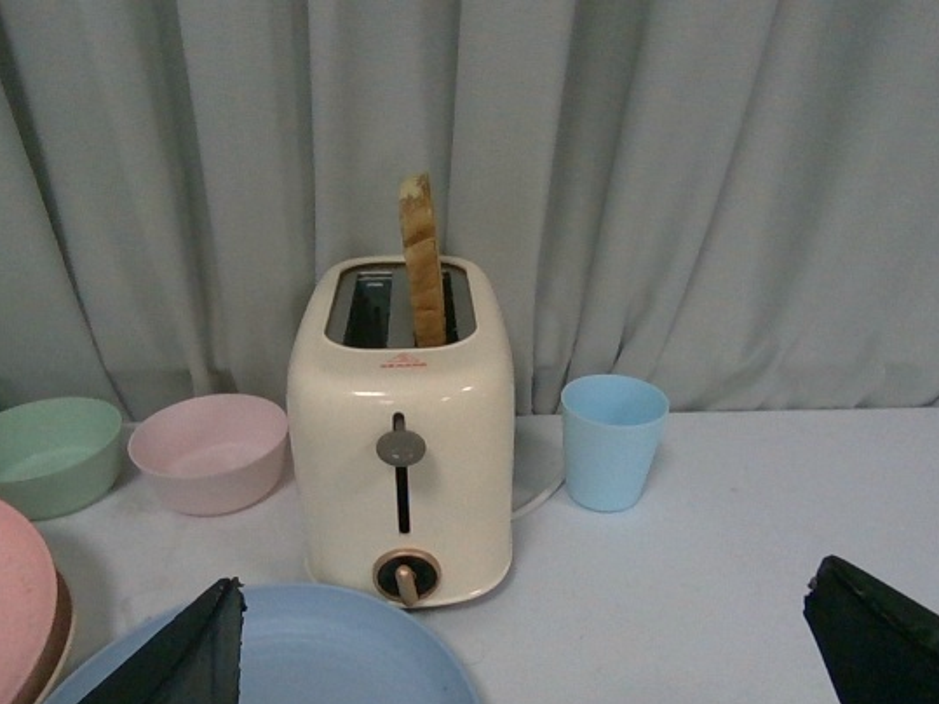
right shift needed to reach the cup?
Yes
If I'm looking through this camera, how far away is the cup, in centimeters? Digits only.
47.8
